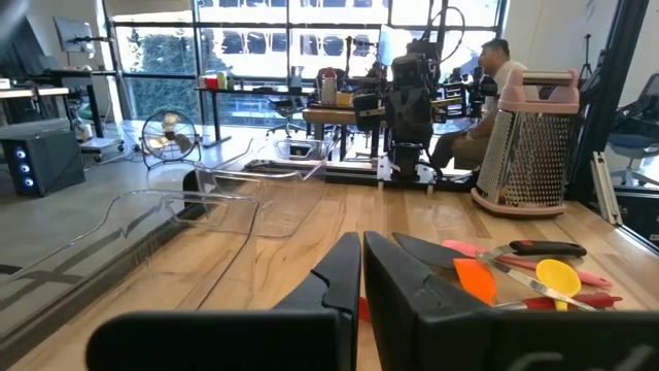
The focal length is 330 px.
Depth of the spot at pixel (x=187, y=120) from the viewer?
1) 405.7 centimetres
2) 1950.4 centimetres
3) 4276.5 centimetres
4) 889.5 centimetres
1
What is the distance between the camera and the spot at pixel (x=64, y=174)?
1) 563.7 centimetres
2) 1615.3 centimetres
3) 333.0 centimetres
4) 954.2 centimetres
3
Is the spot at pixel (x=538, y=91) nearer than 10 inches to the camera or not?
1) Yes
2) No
2
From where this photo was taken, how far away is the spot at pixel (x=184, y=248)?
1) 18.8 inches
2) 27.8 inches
1
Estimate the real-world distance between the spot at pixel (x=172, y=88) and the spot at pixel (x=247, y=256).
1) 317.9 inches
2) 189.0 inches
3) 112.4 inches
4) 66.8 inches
2
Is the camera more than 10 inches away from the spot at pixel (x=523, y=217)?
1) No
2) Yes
2
